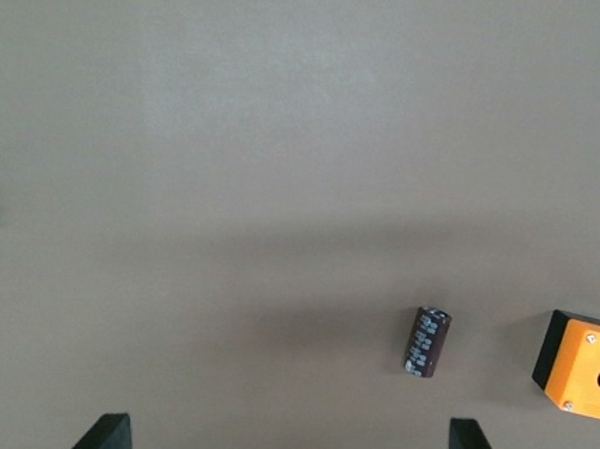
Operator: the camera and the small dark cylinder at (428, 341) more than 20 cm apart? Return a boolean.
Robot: true
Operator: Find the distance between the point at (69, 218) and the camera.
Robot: 51.5 cm
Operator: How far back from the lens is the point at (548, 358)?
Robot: 51.3 cm
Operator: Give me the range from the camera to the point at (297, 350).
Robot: 53.2 cm
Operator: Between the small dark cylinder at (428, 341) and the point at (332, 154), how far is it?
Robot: 19.8 cm
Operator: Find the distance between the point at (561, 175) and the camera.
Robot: 50.2 cm
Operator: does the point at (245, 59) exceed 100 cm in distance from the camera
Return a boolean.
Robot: false
